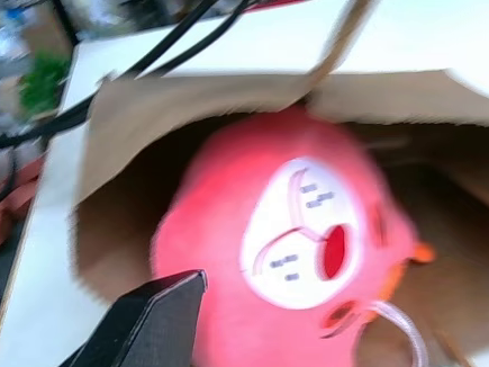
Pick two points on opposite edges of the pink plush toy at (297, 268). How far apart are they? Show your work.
Physical size: about 8.1 cm
Edges: (177, 189), (373, 318)
Size in pixels = sqrt((373 - 177)^2 + (318 - 189)^2) = 235 px
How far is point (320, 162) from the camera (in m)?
0.142
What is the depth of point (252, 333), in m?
0.126
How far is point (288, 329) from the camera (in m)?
0.133
